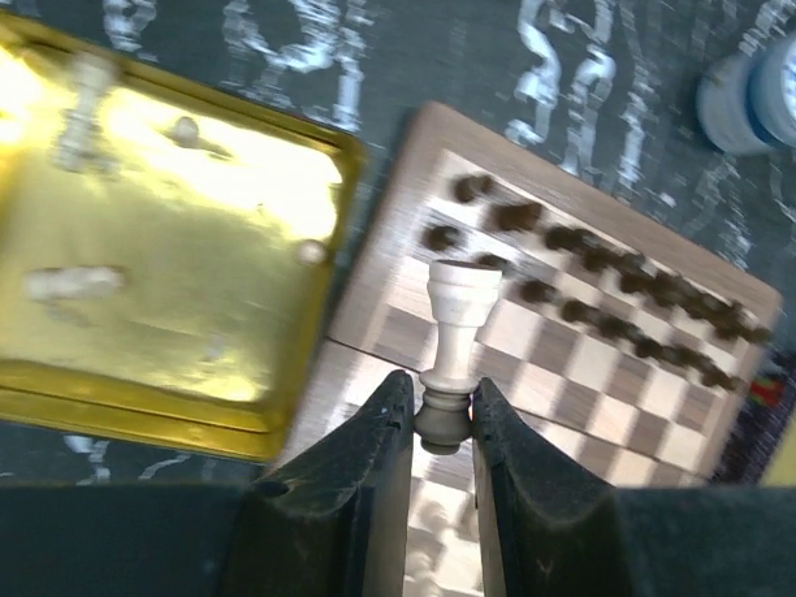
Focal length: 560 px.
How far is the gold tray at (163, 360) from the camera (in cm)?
27.2
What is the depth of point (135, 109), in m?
0.278
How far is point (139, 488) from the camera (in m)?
0.033
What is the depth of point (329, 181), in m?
0.313
